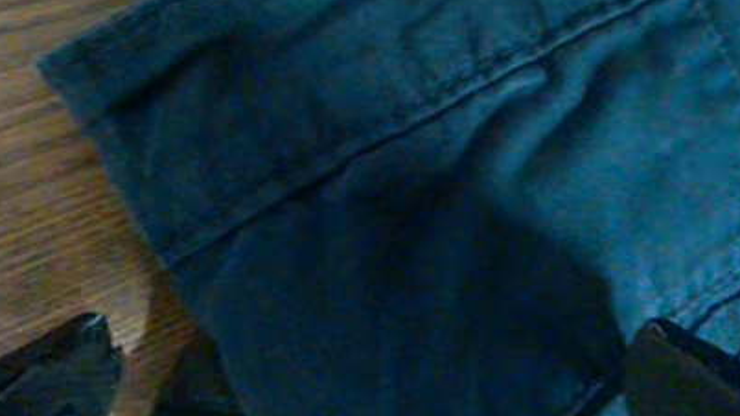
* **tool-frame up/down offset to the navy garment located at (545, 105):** 3.3 centimeters up.
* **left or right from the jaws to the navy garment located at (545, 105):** Right.
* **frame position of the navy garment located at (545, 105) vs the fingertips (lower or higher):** Higher.
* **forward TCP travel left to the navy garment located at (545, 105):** 2.2 centimeters.
